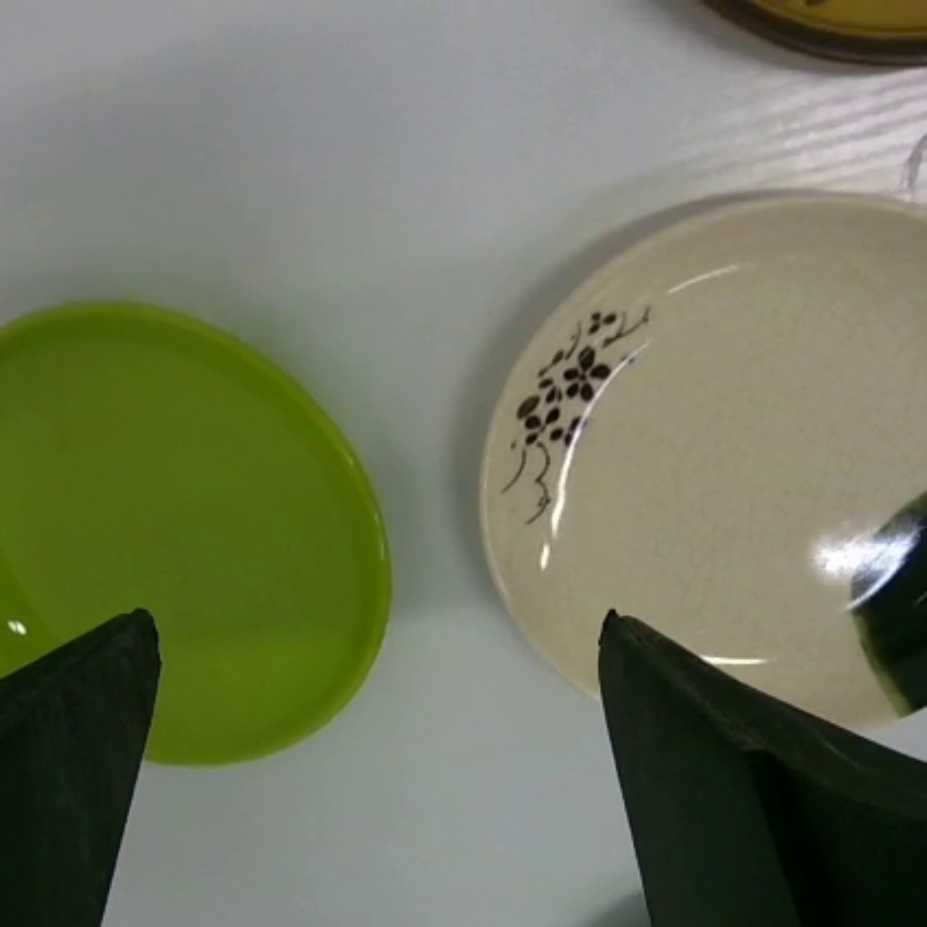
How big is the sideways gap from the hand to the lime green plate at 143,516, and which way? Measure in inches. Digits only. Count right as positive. -2.9
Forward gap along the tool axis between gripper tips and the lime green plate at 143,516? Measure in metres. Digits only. 0.090
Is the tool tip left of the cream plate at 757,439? Yes
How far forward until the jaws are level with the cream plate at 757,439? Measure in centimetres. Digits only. 8.1
